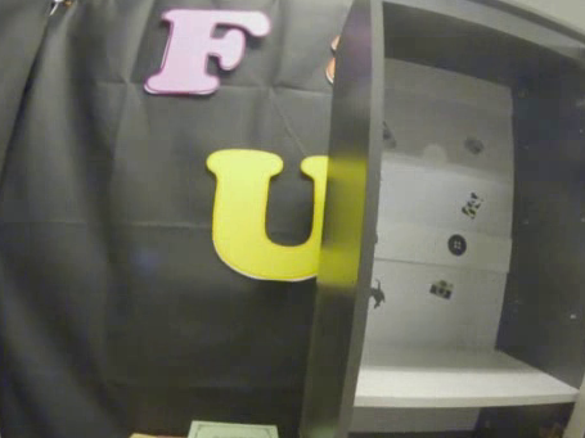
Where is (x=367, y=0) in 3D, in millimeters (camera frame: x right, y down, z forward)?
(106, -356, 496)

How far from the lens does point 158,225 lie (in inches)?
35.31

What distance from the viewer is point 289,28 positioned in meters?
1.057

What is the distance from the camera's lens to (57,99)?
2.945 feet

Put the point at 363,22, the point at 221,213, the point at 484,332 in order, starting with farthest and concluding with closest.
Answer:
1. the point at 221,213
2. the point at 484,332
3. the point at 363,22

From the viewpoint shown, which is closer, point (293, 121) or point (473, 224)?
point (473, 224)

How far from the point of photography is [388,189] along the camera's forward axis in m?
0.762

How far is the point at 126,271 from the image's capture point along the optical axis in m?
0.868

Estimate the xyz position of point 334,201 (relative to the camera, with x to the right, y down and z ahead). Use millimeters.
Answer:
(68, -34, 661)

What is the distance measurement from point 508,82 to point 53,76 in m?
1.096

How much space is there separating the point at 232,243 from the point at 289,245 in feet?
0.425

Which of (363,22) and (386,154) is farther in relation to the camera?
(386,154)

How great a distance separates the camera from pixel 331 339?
1.766 feet

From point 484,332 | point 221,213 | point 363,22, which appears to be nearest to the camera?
point 363,22

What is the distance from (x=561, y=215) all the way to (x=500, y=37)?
34.9cm

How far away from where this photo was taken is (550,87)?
2.095 feet

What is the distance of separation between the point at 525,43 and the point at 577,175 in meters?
0.258

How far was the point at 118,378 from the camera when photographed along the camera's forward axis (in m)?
0.828

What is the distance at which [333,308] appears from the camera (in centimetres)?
56.0

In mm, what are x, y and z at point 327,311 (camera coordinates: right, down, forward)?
(53, 156, 600)

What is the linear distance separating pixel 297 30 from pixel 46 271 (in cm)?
97.3

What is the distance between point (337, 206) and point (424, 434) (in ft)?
1.774
